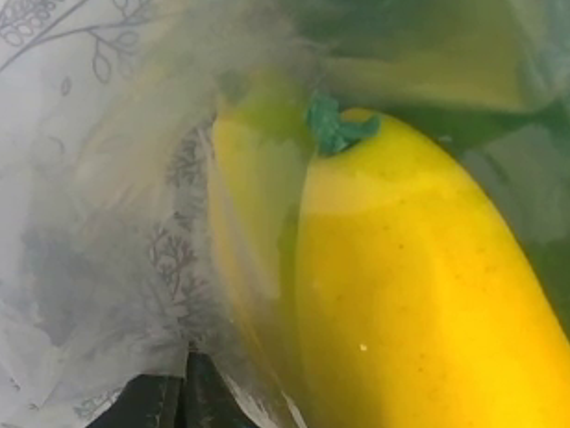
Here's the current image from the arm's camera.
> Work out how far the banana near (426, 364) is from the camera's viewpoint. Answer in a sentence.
The banana near (426, 364) appears at a camera distance of 4.0 inches.
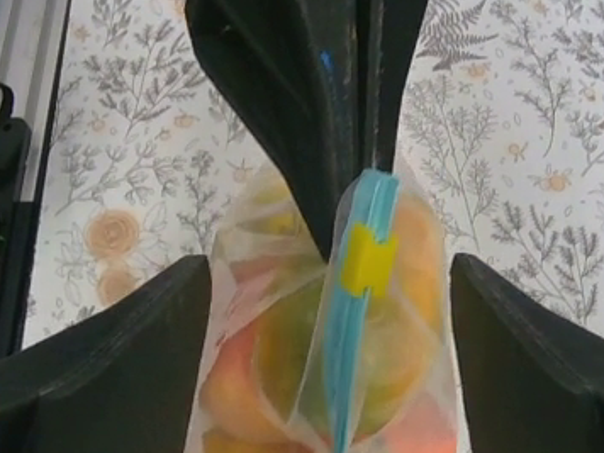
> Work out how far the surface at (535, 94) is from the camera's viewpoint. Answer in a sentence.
The surface at (535, 94) appears at a camera distance of 21.3 inches.
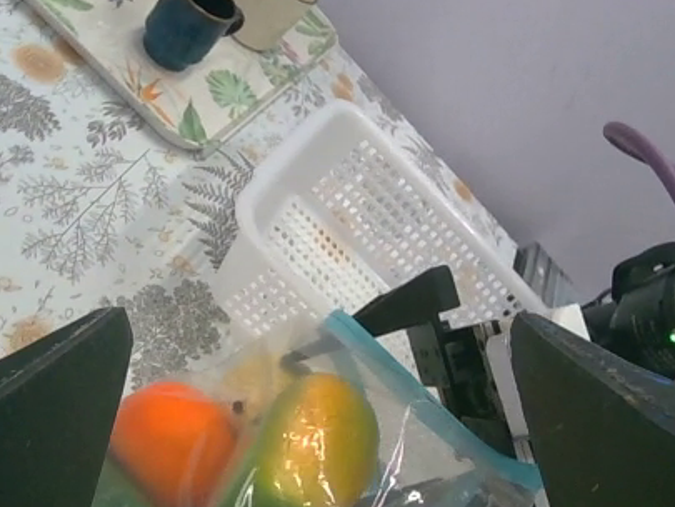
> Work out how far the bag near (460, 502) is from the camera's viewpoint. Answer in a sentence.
The bag near (460, 502) appears at a camera distance of 11.9 inches.
